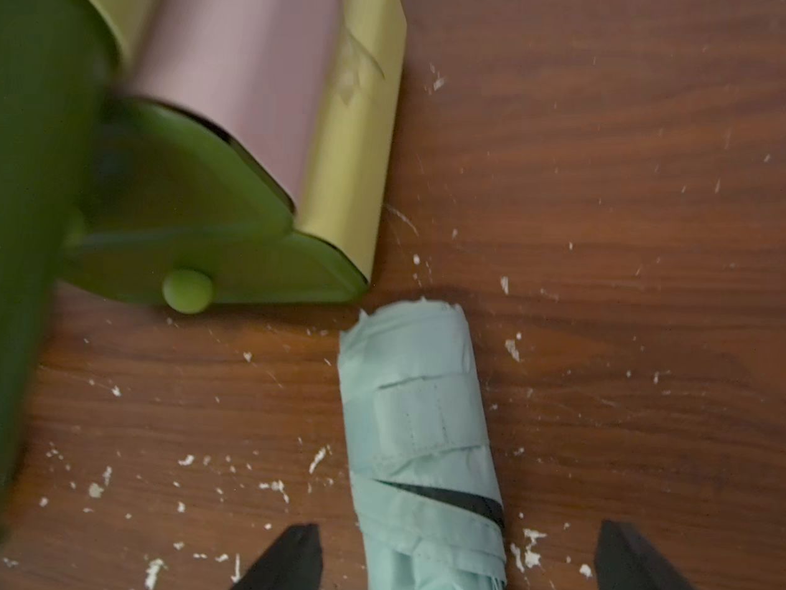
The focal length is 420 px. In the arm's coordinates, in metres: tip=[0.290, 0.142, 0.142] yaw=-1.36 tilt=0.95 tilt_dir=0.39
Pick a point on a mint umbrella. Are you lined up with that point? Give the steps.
Mint umbrella: pixel (419, 471)
Where the gripper would land if lowered straight down: (491, 541)
Gap right in the picture ≈ -0.028 m
Gap up in the picture ≈ 0.024 m
Picture right, in the arm's axes = (cos(yaw), sin(yaw)) = (cos(-1.36), sin(-1.36)) = (0.209, -0.978)
Picture up, in the arm's axes = (-sin(yaw), cos(yaw)) = (0.978, 0.209)
Move = gap right * picture right + gap up * picture up = -0.028 * (0.209, -0.978) + 0.024 * (0.978, 0.209) = (0.018, 0.032) m
Target = tip + move = (0.290, 0.142) + (0.018, 0.032) = (0.308, 0.174) m
Length of the move = sqrt(0.018^2 + 0.032^2) = 0.037 m
Lined up (within 0.02 m)? 0.037 >= 0.02, so no
